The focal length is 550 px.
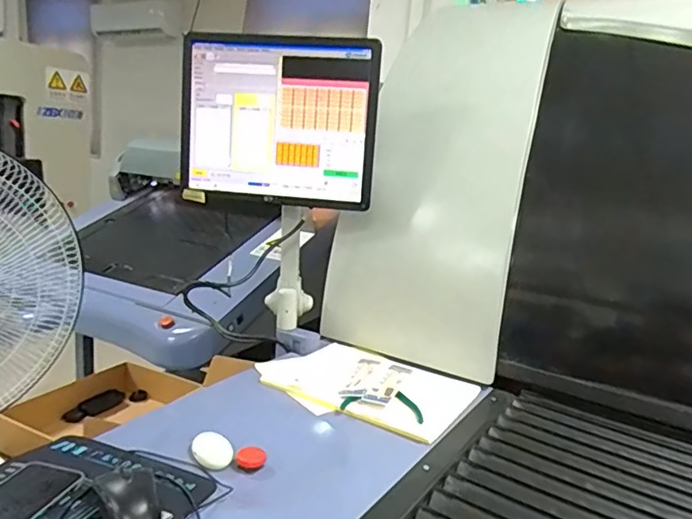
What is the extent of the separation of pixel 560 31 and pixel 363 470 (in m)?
0.971

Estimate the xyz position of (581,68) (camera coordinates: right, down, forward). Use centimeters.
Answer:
(44.6, -36.2, 104.6)

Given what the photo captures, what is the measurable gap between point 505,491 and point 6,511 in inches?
22.72

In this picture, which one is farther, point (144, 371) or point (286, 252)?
point (144, 371)

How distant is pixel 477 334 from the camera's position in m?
1.038

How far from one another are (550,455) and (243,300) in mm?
1160

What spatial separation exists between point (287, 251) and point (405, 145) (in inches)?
12.97

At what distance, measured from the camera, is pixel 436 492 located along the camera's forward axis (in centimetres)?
69.0

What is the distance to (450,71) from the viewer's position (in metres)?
1.160

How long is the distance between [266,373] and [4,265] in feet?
1.800

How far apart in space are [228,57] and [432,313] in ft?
2.106

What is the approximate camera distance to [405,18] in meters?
2.080

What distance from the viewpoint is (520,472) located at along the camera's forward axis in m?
0.764

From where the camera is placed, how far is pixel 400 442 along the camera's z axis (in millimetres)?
798

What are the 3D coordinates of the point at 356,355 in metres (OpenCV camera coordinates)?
(0.021, 0.189, 1.092)

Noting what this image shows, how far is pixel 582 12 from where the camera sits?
1.213 meters

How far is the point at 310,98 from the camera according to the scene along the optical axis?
105.3cm

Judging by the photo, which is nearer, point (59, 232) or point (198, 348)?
point (59, 232)

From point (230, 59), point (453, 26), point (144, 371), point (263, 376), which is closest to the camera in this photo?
point (263, 376)

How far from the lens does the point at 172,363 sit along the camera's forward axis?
1.750m

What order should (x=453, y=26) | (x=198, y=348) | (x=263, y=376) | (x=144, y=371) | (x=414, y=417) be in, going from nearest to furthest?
1. (x=414, y=417)
2. (x=263, y=376)
3. (x=453, y=26)
4. (x=144, y=371)
5. (x=198, y=348)

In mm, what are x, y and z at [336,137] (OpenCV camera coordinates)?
(-17, -232, 1049)

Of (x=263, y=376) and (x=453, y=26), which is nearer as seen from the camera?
(x=263, y=376)
